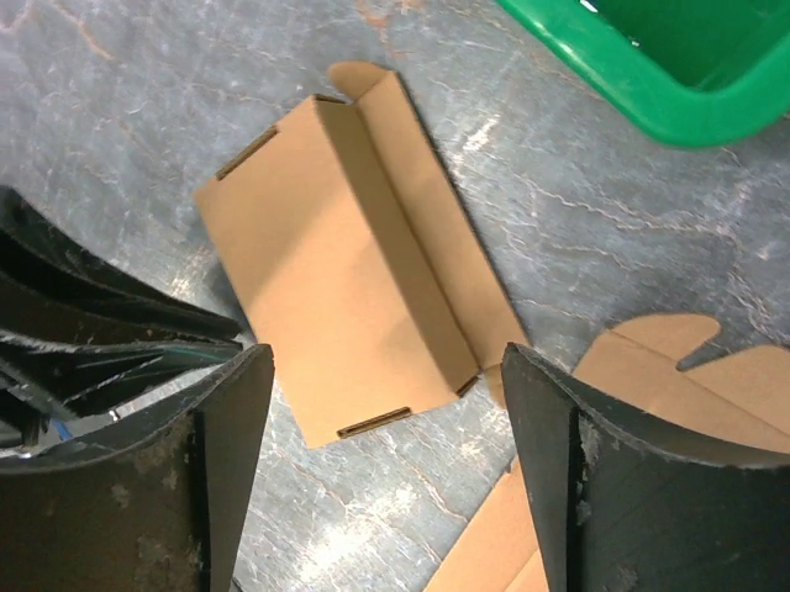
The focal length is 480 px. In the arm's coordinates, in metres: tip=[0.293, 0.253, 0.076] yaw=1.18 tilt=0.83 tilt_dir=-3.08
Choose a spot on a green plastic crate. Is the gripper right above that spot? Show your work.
Green plastic crate: pixel (695, 70)
Spot straight below the gripper: (434, 327)
Gap right in the picture: about 0.083 m
Gap up in the picture: about 0.088 m
Picture right, in the arm's axes = (cos(yaw), sin(yaw)) = (cos(1.18), sin(1.18)) = (0.381, 0.925)
Picture up, in the arm's axes = (-sin(yaw), cos(yaw)) = (-0.925, 0.381)
Move = gap right * picture right + gap up * picture up = 0.083 * (0.381, 0.925) + 0.088 * (-0.925, 0.381) = (-0.050, 0.110) m
Goal = tip + move = (0.293, 0.253) + (-0.050, 0.110) = (0.243, 0.363) m
Length of the move = sqrt((-0.050)^2 + 0.110^2) = 0.121 m
Lined up (within 0.02 m)? 0.121 >= 0.02, so no
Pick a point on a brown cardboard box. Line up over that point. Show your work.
Brown cardboard box: pixel (354, 262)
Spot straight below the gripper: (434, 327)
Gap right in the picture: about -0.031 m
Gap up in the picture: about 0.025 m
Picture right, in the arm's axes = (cos(yaw), sin(yaw)) = (cos(1.18), sin(1.18)) = (0.381, 0.925)
Picture up, in the arm's axes = (-sin(yaw), cos(yaw)) = (-0.925, 0.381)
Move = gap right * picture right + gap up * picture up = -0.031 * (0.381, 0.925) + 0.025 * (-0.925, 0.381) = (-0.035, -0.019) m
Goal = tip + move = (0.293, 0.253) + (-0.035, -0.019) = (0.258, 0.234) m
Length of the move = sqrt((-0.035)^2 + (-0.019)^2) = 0.040 m
Already lined up (within 0.02 m)? 0.040 >= 0.02, so no
